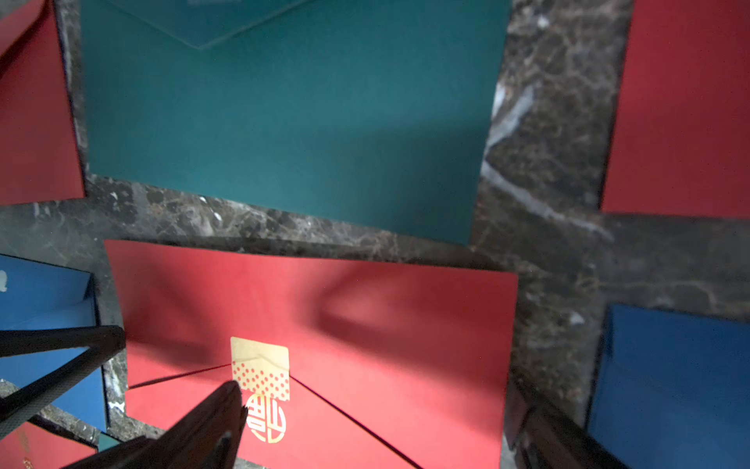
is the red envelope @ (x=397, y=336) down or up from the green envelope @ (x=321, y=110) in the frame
Down
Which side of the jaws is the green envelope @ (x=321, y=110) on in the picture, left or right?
Left
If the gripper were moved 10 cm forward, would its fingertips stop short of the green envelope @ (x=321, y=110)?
No
